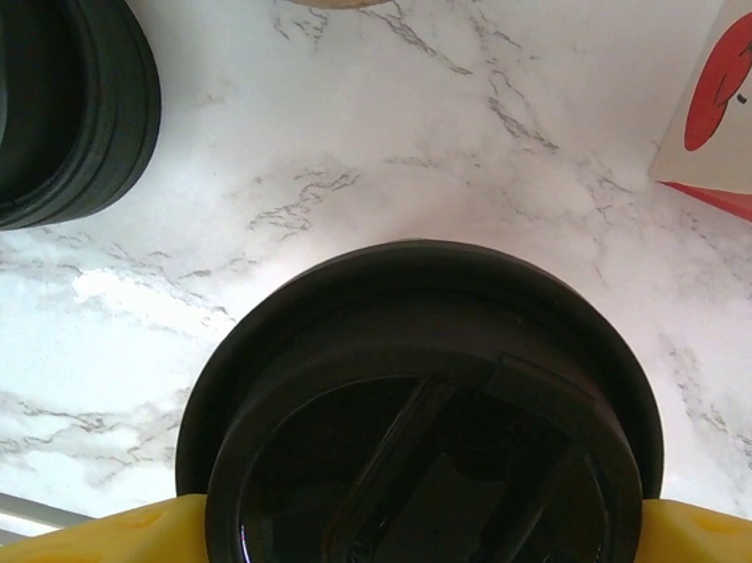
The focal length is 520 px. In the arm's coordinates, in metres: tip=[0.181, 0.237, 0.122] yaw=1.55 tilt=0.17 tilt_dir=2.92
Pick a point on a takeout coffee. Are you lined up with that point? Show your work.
Takeout coffee: at (425, 510)
Spot straight below the gripper: (427, 523)
Gap right in the image ≈ 0.000 m
Gap up in the image ≈ 0.009 m
Image right, in the arm's axes = (cos(yaw), sin(yaw)) = (cos(1.55), sin(1.55)) = (0.021, 1.000)
Image up, in the arm's axes = (-sin(yaw), cos(yaw)) = (-1.000, 0.021)
Move = gap right × image right + gap up × image up = 0.000 × (0.021, 1.000) + 0.009 × (-1.000, 0.021) = (-0.009, 0.000) m
Target = tip + move = (0.181, 0.237) + (-0.009, 0.000) = (0.172, 0.237) m
Length of the move = √((-0.009)² + 0.000²) = 0.009 m
Lined up (within 0.02 m)? 0.009 < 0.02, so yes
